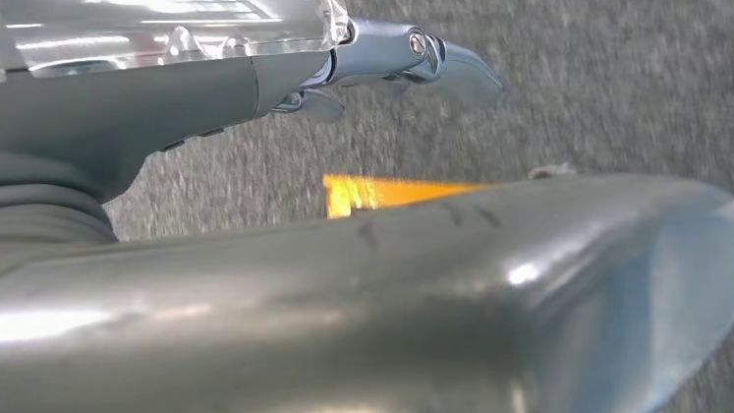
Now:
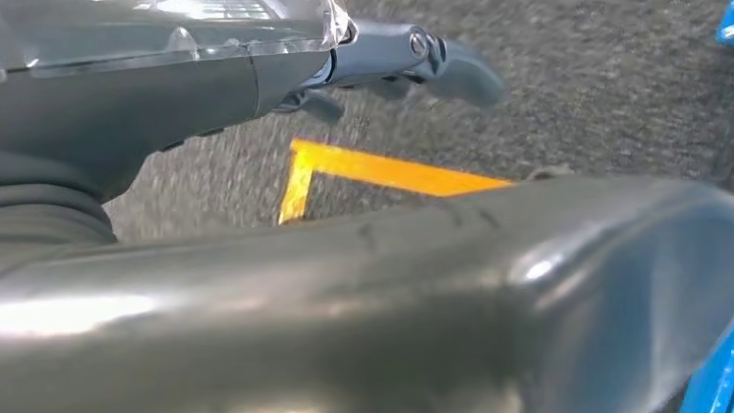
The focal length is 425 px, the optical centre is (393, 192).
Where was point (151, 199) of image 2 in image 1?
[144, 225]
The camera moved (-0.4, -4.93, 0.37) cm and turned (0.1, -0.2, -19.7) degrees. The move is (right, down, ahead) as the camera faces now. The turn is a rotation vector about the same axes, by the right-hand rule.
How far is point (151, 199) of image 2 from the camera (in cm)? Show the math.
Same point in image 1: (144, 225)
Lens distortion: small
With the camera's turn undone = (144, 225) rotated by (-0.1, 0.2, 19.7) degrees = (149, 140)
Disparity in y = 140 − 199 = -59 px
Pixels from centre = 140 − 192 = -52 px
Depth = (focal length × move down − pixels from centre × move ahead) / disparity = (425 × (-4.93) − (-52) × 0.37) / (-59) = (-2095.25 − (-19.24)) / (-59) = -2076.01 / (-59) = 35.2 cm
